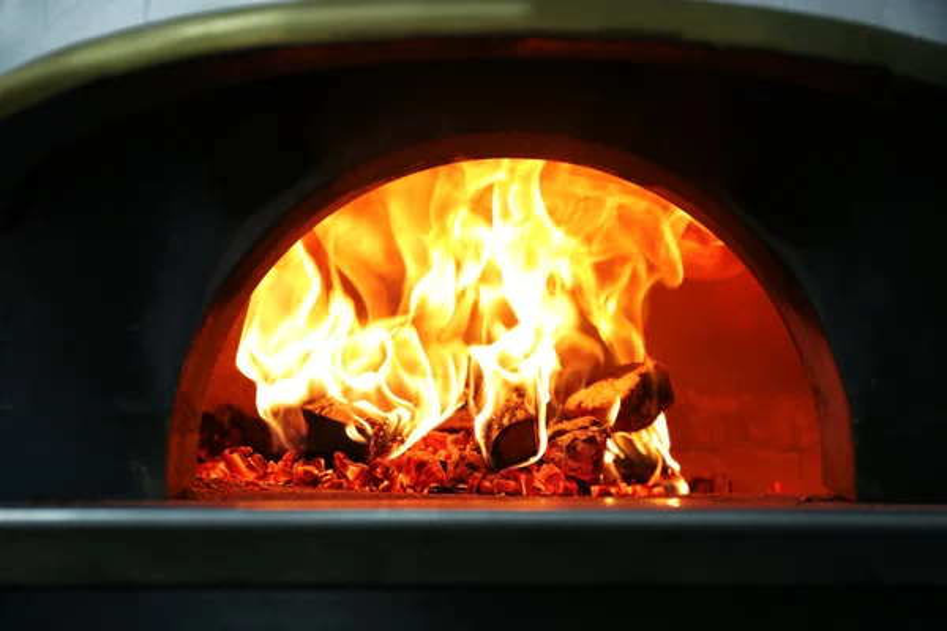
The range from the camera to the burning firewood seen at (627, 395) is one hundred twenty-seven centimetres.
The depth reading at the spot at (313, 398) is one hundred thirty centimetres.
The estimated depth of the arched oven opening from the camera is one hundred thirty-two centimetres.
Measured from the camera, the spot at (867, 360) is one hundred ten centimetres away.
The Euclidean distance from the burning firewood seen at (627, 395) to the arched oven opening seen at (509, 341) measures eleven centimetres.
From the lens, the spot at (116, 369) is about one hundred eleven centimetres away.
